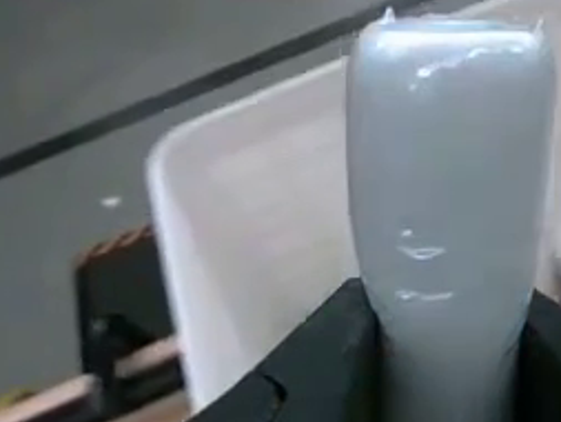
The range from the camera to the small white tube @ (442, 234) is 0.08 m.
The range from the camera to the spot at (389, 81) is 0.08 m.
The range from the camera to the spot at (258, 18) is 2.15 m.
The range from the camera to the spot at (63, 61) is 2.28 m.
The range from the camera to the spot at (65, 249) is 1.83 m.
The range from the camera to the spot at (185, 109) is 1.99 m.
